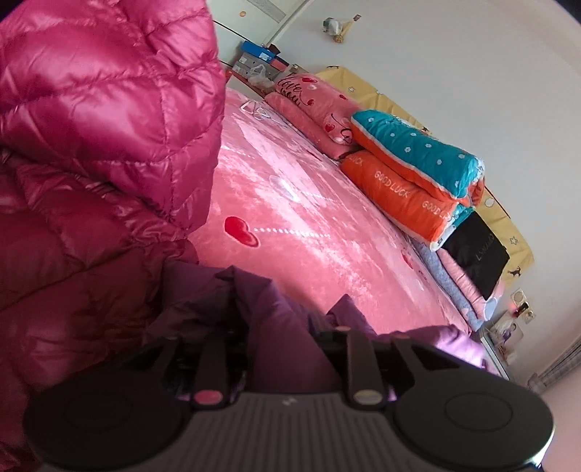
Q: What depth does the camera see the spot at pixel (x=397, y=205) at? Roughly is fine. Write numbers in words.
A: one thousand forty millimetres
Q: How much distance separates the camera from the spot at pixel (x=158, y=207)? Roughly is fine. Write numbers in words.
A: one hundred eighty-two millimetres
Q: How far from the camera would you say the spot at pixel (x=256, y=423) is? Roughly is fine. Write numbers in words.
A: fifty-two millimetres
